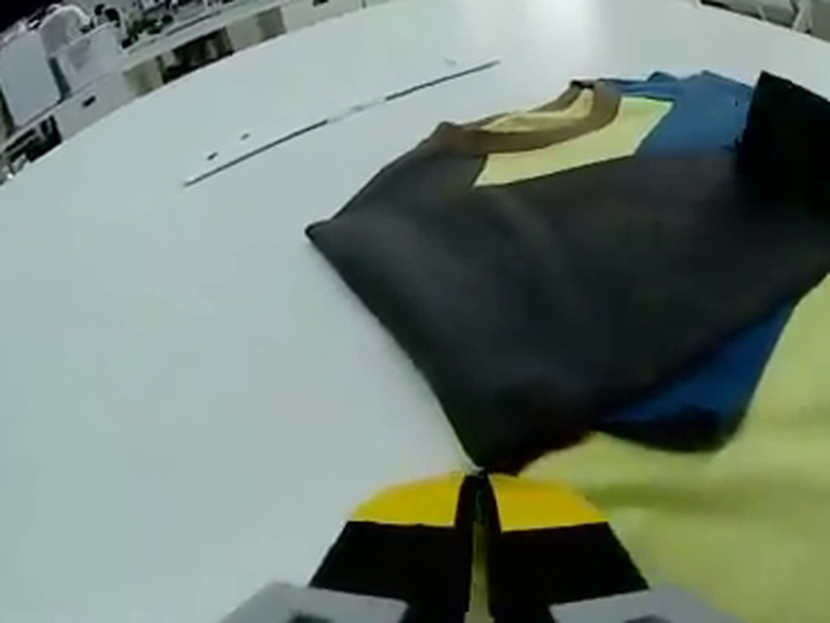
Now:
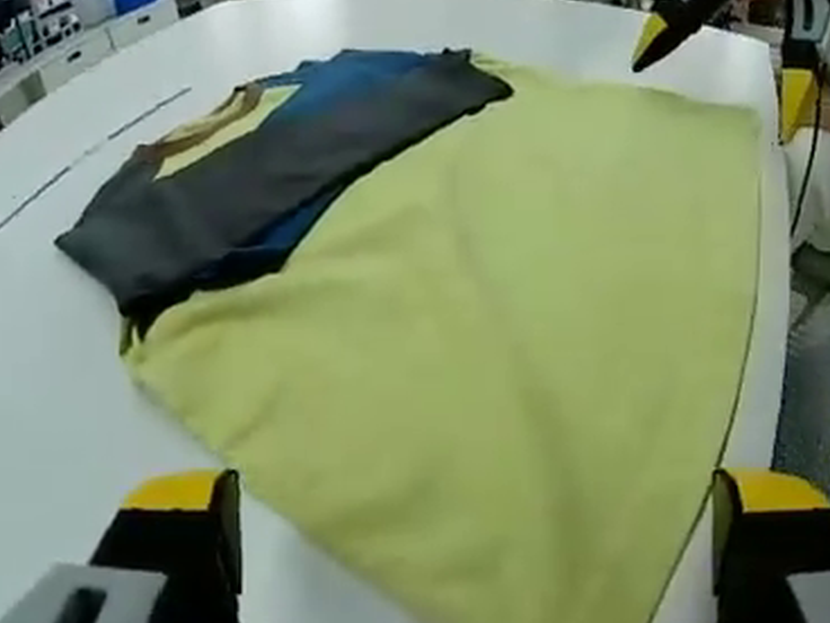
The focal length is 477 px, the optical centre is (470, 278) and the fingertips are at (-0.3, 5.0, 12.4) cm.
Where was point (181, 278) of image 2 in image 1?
[586, 406]
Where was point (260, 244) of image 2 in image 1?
[702, 380]
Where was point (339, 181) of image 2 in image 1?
[788, 297]
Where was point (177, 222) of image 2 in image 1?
[547, 281]
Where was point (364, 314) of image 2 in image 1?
out of view
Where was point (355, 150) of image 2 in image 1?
[798, 242]
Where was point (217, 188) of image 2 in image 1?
[607, 243]
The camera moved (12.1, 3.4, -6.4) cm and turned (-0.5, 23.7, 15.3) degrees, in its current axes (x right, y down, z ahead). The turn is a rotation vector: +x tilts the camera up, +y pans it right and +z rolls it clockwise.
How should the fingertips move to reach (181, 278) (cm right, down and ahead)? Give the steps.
Match in image 1: (586, 406)
Lens distortion: too large to triangulate
Depth by eye ≈ 19.4 cm
Right of the camera ≈ -13.5 cm
Down from the camera ≈ 0.0 cm
Offset = (right, down, depth) - fingertips = (-13.5, 0.0, 19.4) - (-0.3, 5.0, 12.4) = (-13.2, -5.0, 7.0) cm
Would the fingertips close on that exact spot? no
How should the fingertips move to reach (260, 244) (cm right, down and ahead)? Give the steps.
Match in image 1: (702, 380)
Lens distortion: too large to triangulate
Depth by eye ≈ 21.6 cm
Right of the camera ≈ -10.2 cm
Down from the camera ≈ -1.6 cm
Offset = (right, down, depth) - fingertips = (-10.2, -1.6, 21.6) - (-0.3, 5.0, 12.4) = (-9.9, -6.6, 9.2) cm
Would the fingertips close on that exact spot? no
